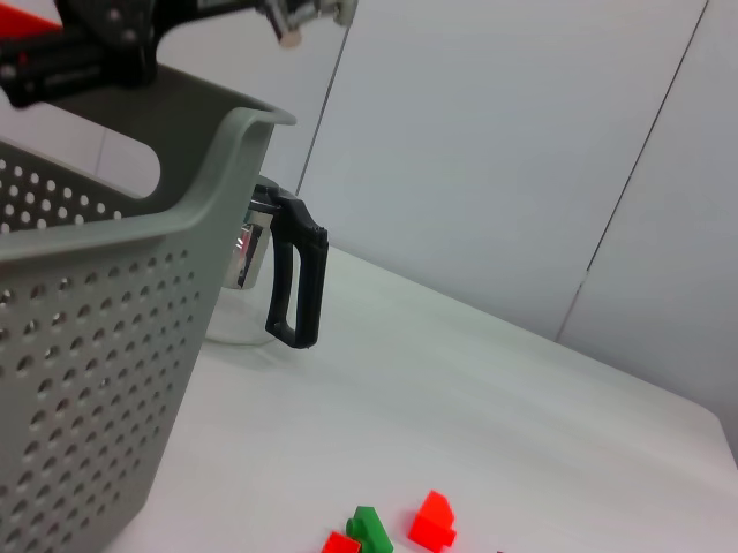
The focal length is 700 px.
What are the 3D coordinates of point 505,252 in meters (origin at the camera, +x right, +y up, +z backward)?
(0.181, 0.031, -0.875)

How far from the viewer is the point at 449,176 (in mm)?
875

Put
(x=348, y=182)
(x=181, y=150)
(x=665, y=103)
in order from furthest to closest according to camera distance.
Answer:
(x=348, y=182), (x=665, y=103), (x=181, y=150)

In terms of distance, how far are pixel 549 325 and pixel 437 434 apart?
41.7cm

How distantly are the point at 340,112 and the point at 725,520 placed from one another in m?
0.61

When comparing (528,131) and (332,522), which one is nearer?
(332,522)

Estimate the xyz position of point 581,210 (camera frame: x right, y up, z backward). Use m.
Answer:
(0.263, 0.081, -0.841)

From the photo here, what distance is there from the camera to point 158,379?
10.82 inches

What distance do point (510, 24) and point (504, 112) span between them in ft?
0.32

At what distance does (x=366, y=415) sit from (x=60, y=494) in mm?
286

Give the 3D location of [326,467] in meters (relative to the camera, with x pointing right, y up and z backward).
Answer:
(-0.020, -0.113, -0.418)

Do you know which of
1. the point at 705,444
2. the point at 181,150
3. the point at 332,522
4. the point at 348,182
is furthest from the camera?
the point at 348,182

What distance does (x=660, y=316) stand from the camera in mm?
827

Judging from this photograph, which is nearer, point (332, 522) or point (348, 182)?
point (332, 522)

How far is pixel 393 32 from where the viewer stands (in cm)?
85.7

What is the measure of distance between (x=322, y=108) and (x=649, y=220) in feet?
1.37

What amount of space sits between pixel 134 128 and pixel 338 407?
247 millimetres

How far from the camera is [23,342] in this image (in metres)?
0.18

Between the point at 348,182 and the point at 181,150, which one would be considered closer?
the point at 181,150

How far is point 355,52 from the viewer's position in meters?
0.87

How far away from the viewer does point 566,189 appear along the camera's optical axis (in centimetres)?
84.1

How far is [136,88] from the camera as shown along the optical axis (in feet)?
1.07

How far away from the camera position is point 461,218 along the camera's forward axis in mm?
881
